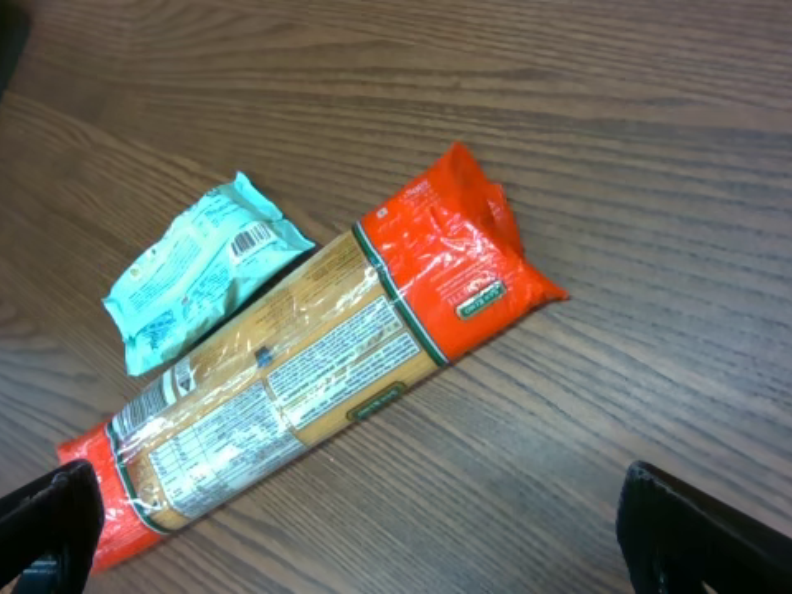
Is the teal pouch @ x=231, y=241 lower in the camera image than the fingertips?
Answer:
No.
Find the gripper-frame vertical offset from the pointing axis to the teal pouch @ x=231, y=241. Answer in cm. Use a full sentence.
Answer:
The gripper's vertical error to the teal pouch @ x=231, y=241, expressed in its own frame, is 3.1 cm down.
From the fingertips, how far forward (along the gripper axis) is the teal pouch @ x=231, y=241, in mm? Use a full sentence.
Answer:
Only counting the approach direction, the teal pouch @ x=231, y=241 is forward of the fingertip plane by 226 mm.
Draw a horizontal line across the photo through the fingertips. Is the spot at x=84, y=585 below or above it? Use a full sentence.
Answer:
The spot at x=84, y=585 appears below the fingertips in the photo.
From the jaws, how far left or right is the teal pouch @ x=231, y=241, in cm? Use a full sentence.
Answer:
With respect to the gripper tips, the lateral displacement of the teal pouch @ x=231, y=241 is 7.4 cm left.
